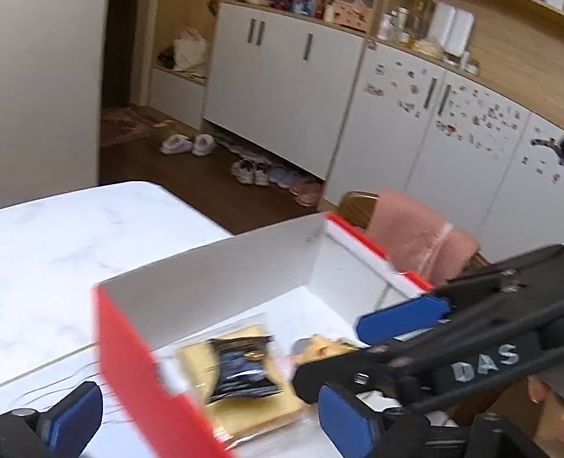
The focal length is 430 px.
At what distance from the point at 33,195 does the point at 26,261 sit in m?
0.94

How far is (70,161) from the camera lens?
129.2 cm

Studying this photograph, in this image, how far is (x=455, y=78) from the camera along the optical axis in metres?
1.67

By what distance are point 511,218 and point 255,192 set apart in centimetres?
134.5

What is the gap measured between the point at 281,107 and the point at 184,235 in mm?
1872

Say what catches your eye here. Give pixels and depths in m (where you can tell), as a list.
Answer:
- pink towel [416, 237]: 0.722 m
- floor beneath white cabinets [178, 176]: 2.344 m
- box [159, 363]

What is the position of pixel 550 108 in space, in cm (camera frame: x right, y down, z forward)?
(125.7, -58.6, 164.9)

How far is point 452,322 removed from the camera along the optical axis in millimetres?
147

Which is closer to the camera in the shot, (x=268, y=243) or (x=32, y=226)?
(x=268, y=243)

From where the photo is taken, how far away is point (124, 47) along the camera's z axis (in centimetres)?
281.5

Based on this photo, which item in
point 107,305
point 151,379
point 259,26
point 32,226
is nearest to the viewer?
point 151,379

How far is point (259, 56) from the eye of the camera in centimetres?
228.1

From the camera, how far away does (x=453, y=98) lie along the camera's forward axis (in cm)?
170.0

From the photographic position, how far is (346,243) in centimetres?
47.0

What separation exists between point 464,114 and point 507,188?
357 mm

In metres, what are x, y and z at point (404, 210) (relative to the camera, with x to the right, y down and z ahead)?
(0.215, -0.036, 0.732)

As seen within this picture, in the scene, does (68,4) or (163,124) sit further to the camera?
(163,124)

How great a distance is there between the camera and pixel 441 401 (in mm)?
130
